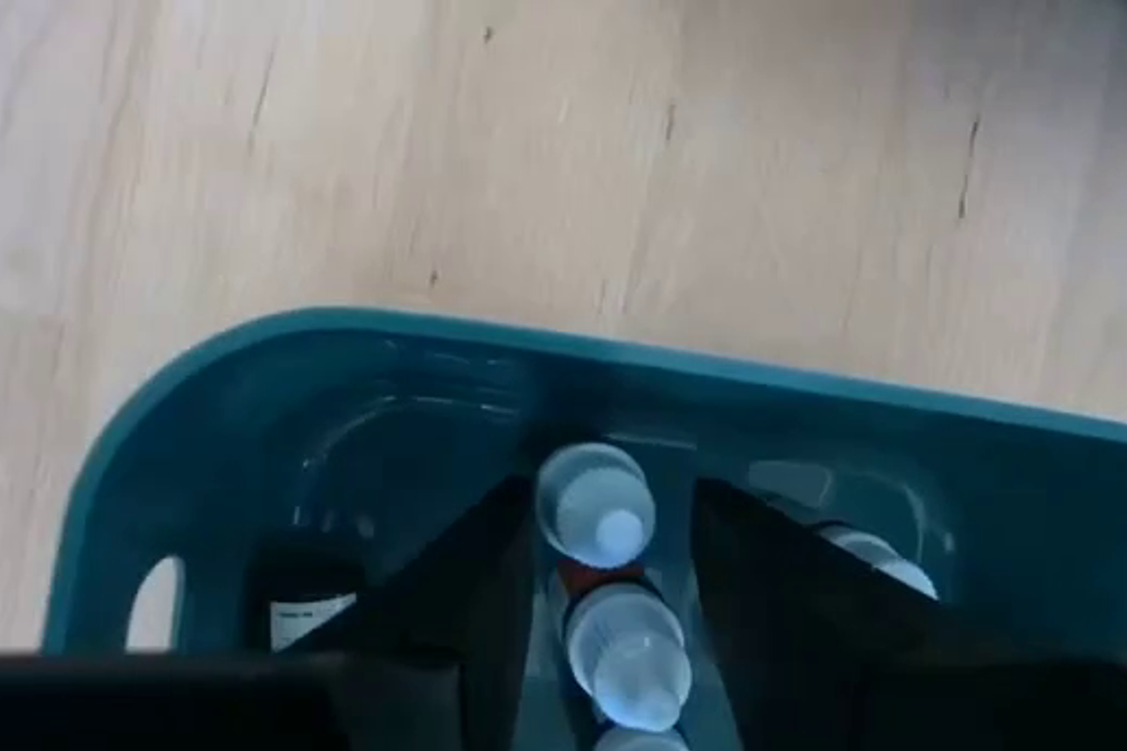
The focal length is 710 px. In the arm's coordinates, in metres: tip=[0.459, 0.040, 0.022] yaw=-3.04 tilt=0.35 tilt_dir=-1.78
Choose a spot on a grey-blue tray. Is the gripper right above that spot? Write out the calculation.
Grey-blue tray: pixel (252, 437)
Where the gripper would land: (621, 509)
Gap right in the image ≈ -0.056 m
Gap up in the image ≈ 0.011 m
Image right, in the arm's axes = (cos(yaw), sin(yaw)) = (cos(-3.04), sin(-3.04)) = (-0.995, -0.101)
Image up, in the arm's axes = (-sin(yaw), cos(yaw)) = (0.101, -0.995)
Move = gap right * image right + gap up * image up = -0.056 * (-0.995, -0.101) + 0.011 * (0.101, -0.995) = (0.057, -0.005) m
New position = tip + move = (0.459, 0.040) + (0.057, -0.005) = (0.516, 0.035) m
Length of the move = sqrt(0.057^2 + (-0.005)^2) = 0.057 m
Lined up (within 0.02 m)? 0.057 >= 0.02, so no
